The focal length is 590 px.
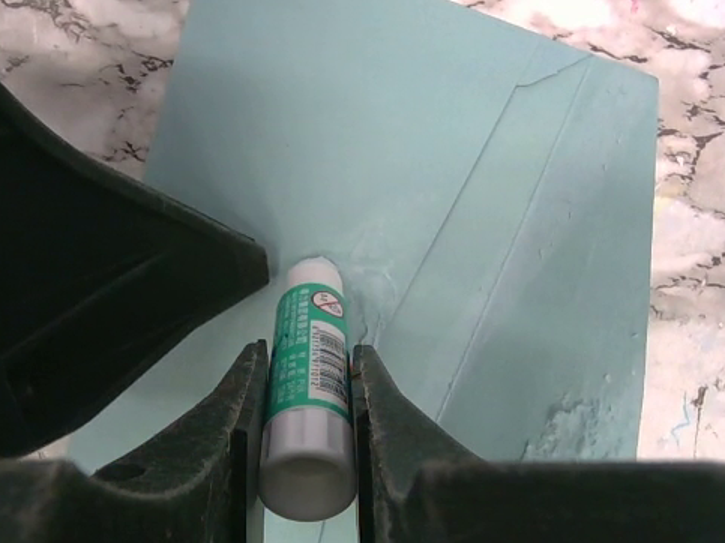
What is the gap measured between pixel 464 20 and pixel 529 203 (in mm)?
54

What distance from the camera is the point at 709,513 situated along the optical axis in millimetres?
32

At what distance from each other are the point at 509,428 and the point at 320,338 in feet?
0.272

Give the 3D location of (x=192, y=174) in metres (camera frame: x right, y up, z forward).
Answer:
(-0.050, 0.029, 0.173)

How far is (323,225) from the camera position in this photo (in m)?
0.175

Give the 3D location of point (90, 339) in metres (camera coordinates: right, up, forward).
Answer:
(-0.061, -0.015, 0.129)

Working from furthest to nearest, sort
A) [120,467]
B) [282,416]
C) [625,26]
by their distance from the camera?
[625,26] → [282,416] → [120,467]

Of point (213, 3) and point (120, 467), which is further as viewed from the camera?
point (213, 3)

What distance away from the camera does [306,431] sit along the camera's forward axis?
110 millimetres

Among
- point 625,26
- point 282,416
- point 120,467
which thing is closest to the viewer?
point 120,467

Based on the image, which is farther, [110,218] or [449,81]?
[449,81]

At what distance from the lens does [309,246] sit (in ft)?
0.578

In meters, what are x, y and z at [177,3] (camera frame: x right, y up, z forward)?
(-0.052, 0.076, 0.165)

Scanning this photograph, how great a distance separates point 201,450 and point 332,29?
0.126 m

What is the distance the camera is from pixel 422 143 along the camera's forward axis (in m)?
0.170

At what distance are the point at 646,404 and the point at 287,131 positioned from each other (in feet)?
0.455

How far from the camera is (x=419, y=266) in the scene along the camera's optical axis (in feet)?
0.579

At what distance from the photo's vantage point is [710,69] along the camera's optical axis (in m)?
0.166

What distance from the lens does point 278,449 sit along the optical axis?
0.108 m

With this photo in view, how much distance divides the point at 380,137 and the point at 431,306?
5.2cm

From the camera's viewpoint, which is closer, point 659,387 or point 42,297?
point 42,297

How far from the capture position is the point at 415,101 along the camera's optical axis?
16.8 cm

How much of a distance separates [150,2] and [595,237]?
145 mm
